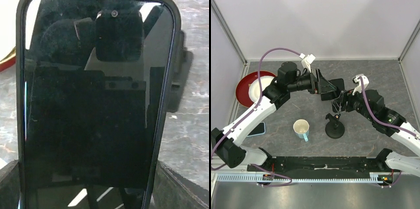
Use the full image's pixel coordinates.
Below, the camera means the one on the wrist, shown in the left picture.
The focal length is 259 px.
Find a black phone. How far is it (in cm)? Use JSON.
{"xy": [92, 104], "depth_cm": 12.7}
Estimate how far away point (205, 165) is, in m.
0.378
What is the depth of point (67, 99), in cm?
12.7
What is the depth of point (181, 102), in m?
0.422
